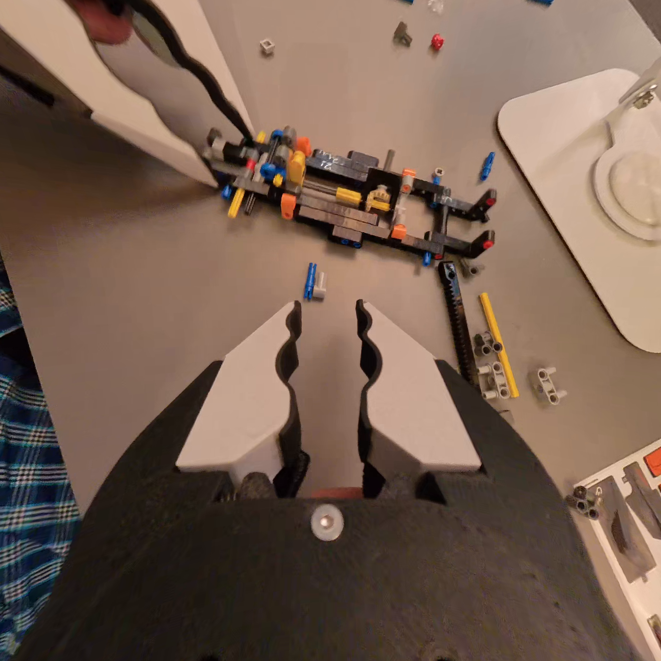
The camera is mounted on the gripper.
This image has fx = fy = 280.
Compute the depth of the Lego chassis at (352, 200) in camera coordinates. No need to be exact.
Answer:
185 mm
Depth estimate for the table at (150, 286), please. No need to be exact.
Answer:
169 mm
How far are the blue pin at (310, 281) and the spot at pixel (595, 136) from each other? No need to be exact.
Answer:
274 mm
Camera-to-blue pin at (310, 281) range? No need to be exact.
Answer:
176 mm
Am I right that the spot at pixel (595, 136) is closer to the camera than the spot at pixel (10, 153), or not? Write 1 for yes and 0 for no.
Answer:
0
Which object, the spot at pixel (79, 485) or the spot at pixel (204, 2), has more distance to the camera?
Answer:
the spot at pixel (204, 2)
